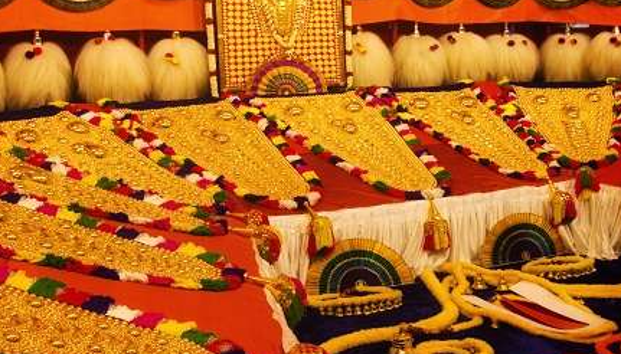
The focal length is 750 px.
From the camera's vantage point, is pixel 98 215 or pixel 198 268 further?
pixel 98 215

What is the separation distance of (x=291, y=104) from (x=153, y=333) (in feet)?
8.81

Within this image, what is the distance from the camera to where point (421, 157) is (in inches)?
162

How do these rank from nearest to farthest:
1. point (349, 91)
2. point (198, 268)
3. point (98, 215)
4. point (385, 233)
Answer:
point (198, 268) < point (98, 215) < point (385, 233) < point (349, 91)

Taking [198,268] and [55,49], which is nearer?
[198,268]

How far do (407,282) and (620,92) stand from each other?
211 cm

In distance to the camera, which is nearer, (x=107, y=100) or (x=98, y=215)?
(x=98, y=215)

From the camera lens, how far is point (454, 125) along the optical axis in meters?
4.47

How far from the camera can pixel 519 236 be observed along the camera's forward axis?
13.1 ft

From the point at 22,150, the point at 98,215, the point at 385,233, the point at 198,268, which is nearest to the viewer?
the point at 198,268

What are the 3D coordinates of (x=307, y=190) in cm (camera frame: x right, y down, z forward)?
(-1, 6, 363)

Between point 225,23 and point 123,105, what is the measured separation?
848mm

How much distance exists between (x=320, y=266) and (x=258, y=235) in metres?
0.67

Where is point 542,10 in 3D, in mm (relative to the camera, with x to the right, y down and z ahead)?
(1736, -1245, 5543)

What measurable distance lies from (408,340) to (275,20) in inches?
91.2

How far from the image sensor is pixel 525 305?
332 centimetres

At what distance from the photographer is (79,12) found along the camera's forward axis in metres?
4.20

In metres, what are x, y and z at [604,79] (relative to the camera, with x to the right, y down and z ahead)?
(2.04, -0.67, 5.16)

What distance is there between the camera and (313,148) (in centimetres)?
400

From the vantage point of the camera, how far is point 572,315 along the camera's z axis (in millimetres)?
3228

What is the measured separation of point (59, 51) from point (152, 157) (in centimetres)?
112

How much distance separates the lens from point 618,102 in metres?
4.70

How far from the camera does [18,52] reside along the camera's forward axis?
4.05 meters
